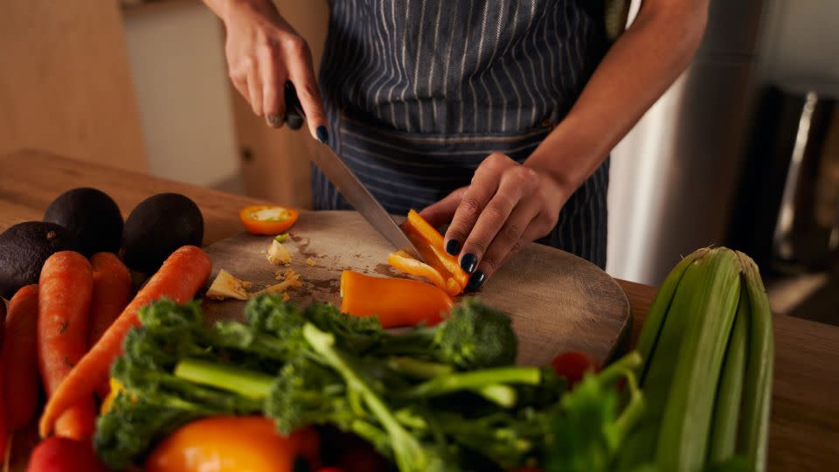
Does the avocado at 160,230 fall at a range of less than 110 cm from the camera? True or false?
=> True
Compute the depth of the orange bell pepper at 392,300 in camera coordinates.
=> 73.4 cm
Please report the distance between the lens and the carrot at 110,343.
=> 67.9 cm
Work out how far the round wooden cutting board at 518,288 is from the camera's viewpoint.
=> 78.8 cm
I want to know how far the surface at 555,38 is from the camera.
=> 91.1 cm
Next: the surface at 540,90 or the surface at 825,376, which is closer to the camera?
=> The surface at 825,376
Work out how far the surface at 358,151 is from the camera's viewpoint.
=> 97.9 cm
